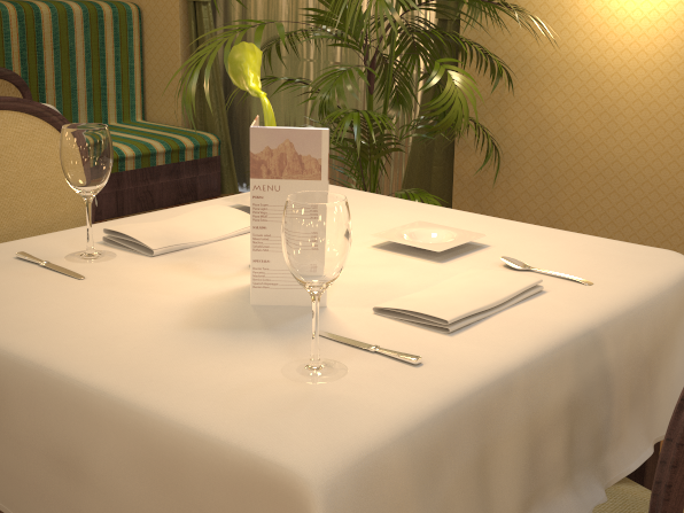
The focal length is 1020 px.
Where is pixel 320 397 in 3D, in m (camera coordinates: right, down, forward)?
(-0.02, 0.17, 1.24)

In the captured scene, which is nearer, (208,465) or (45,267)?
(208,465)

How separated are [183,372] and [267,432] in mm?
207

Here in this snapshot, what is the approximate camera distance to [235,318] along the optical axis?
4.96 ft

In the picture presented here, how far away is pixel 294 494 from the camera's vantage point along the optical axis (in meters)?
1.08

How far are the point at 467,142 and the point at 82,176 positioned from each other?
2.68 m

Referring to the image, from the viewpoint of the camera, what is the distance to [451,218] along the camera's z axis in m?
2.13

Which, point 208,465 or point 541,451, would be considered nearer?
point 208,465

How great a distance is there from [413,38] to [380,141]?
0.77 metres

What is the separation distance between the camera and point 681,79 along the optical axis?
3.89m

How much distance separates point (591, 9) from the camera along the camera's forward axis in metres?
4.08

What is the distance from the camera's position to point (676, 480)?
3.69 ft

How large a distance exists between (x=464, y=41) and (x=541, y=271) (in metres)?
2.56

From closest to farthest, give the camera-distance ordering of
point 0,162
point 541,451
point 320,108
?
point 541,451 → point 0,162 → point 320,108

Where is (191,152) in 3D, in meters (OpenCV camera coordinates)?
(-0.80, -0.56, 5.49)

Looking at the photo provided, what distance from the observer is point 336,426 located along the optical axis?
3.82 ft

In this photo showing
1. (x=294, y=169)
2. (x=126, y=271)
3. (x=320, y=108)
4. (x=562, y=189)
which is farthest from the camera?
(x=562, y=189)

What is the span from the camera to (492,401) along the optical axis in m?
1.32

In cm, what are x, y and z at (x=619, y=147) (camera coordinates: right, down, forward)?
(115, -45, 412)

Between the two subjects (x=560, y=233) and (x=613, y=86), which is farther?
(x=613, y=86)

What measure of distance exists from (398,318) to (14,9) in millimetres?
4355

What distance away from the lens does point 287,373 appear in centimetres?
131

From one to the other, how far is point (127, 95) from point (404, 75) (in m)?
1.96
